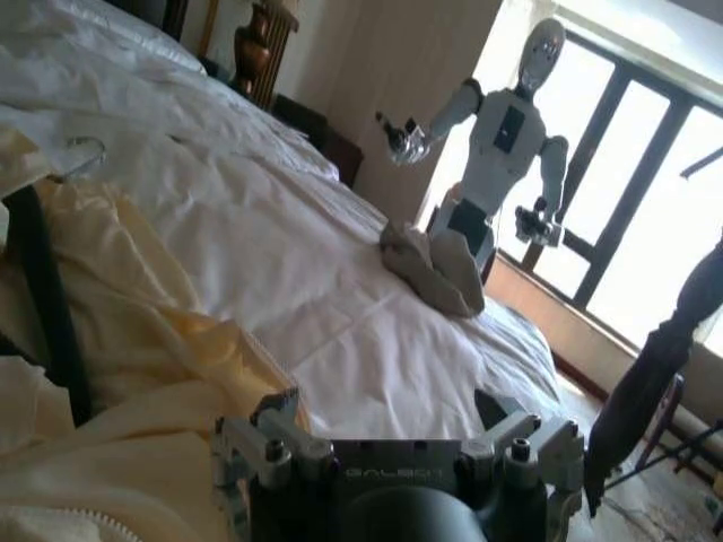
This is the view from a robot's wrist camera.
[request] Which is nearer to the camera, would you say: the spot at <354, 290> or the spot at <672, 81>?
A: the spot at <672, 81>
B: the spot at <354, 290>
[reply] B
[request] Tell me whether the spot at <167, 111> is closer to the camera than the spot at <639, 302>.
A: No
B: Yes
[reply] B
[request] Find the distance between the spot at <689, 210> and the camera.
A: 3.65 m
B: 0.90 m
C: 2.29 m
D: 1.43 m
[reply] A
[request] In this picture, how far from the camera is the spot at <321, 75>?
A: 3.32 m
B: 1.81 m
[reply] A
